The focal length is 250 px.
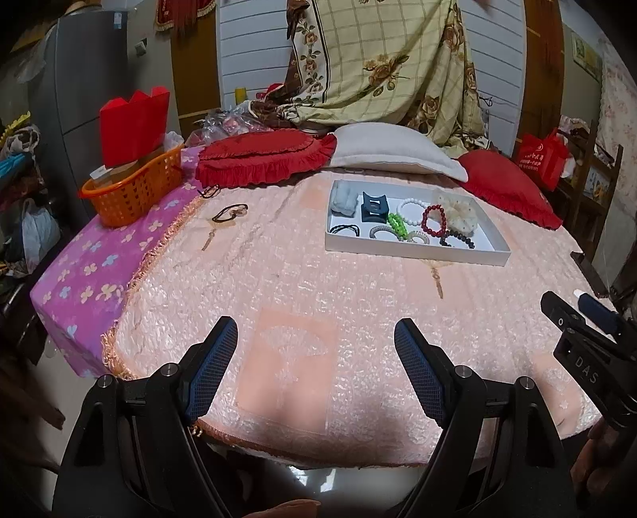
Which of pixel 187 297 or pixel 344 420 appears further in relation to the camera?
pixel 187 297

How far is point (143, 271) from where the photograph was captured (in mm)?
340

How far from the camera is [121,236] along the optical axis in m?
0.432

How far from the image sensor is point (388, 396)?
0.691 feet

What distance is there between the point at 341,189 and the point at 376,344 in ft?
0.974

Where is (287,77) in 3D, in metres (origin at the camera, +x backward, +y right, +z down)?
(-0.899, -0.127, -0.844)

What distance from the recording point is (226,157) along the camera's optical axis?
54.5 cm

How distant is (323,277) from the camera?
336 millimetres

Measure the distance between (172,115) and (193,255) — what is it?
1440 millimetres

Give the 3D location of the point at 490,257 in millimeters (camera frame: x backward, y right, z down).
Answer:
(-345, 302, -6)

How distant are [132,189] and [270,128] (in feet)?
2.277

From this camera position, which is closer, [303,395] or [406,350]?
[406,350]

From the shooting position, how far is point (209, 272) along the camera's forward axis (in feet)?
1.129

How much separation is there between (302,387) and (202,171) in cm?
58.0

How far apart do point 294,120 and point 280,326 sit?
0.946m

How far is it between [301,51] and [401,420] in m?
1.286

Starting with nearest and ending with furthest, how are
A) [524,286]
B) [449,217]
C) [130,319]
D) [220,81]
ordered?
[130,319] → [524,286] → [449,217] → [220,81]

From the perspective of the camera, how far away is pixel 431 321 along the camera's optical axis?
0.277 meters

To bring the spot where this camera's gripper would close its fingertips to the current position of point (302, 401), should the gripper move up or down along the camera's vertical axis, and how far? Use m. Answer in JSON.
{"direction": "down", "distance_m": 0.102}

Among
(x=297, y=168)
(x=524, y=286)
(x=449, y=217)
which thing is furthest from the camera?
(x=297, y=168)

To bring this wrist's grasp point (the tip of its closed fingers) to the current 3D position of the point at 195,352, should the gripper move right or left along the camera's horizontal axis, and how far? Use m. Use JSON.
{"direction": "left", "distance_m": 0.045}

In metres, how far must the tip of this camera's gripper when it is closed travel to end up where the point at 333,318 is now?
0.162

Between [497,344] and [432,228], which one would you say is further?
[432,228]

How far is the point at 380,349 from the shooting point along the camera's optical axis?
0.252 metres

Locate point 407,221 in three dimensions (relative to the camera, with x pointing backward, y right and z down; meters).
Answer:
(-0.432, 0.173, -0.074)

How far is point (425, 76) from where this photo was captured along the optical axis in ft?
2.487

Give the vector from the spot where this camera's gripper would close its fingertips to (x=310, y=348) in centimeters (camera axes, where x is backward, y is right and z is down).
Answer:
(-12.4, -0.5, 6.1)
